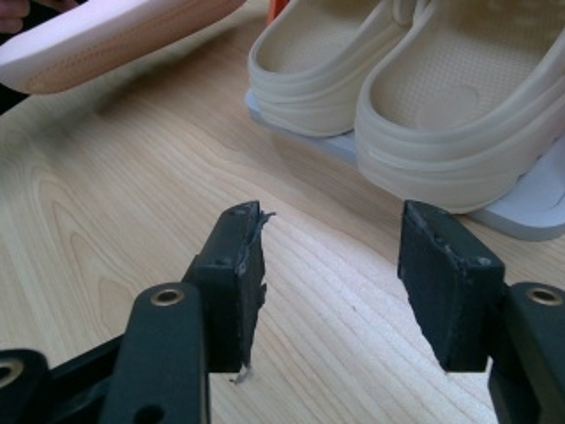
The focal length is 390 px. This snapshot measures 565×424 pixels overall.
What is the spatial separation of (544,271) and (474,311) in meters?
0.14

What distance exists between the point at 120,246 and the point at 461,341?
0.804ft

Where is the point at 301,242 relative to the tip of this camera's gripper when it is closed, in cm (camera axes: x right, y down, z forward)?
(-0.3, 1.2, 11.5)

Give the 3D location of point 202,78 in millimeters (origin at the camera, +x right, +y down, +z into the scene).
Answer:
(-76, -127, 369)

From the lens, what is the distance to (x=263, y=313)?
0.682 feet

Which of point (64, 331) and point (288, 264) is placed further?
point (64, 331)

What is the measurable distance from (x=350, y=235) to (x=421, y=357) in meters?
0.07

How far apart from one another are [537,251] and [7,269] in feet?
1.14

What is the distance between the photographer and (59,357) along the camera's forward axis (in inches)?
9.15

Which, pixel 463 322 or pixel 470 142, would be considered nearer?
pixel 463 322

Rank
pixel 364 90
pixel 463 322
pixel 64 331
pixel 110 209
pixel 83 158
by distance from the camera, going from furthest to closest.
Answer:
pixel 83 158 → pixel 110 209 → pixel 64 331 → pixel 364 90 → pixel 463 322

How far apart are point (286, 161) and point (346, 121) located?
5.2cm

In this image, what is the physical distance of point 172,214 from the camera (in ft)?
0.90

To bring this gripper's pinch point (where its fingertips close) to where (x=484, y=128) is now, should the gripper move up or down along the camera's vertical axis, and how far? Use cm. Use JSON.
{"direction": "up", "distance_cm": 4.2}

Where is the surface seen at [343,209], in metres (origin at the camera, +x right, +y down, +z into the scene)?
(0.037, -0.002, 0.231)

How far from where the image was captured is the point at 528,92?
0.16 metres

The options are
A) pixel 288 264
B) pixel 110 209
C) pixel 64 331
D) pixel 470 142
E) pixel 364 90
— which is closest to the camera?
pixel 470 142

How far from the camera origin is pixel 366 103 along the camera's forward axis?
18.3 centimetres

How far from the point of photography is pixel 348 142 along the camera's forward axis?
0.815ft

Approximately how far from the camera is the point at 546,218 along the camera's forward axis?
7.00 inches

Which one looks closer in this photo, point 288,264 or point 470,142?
point 470,142

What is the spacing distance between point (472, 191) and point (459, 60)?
0.280ft

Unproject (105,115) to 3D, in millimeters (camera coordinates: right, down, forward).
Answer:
(-173, -94, 382)

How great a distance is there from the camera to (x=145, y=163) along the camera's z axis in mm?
317

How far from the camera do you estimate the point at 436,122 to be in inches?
7.61

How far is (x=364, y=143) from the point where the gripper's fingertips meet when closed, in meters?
0.09

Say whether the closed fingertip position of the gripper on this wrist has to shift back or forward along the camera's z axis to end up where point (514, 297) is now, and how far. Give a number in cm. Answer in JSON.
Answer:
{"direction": "back", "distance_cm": 4.5}
